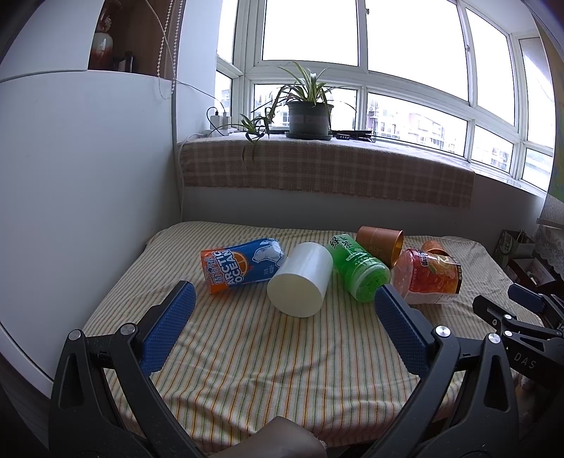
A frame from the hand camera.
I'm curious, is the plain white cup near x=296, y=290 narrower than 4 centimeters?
No.

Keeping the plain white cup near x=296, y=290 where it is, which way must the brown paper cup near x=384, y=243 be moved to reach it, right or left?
Left.

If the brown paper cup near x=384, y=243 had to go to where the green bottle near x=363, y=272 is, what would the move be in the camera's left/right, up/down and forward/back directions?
7.3 centimeters to the left, then 3.0 centimeters down, then 8.4 centimeters back.

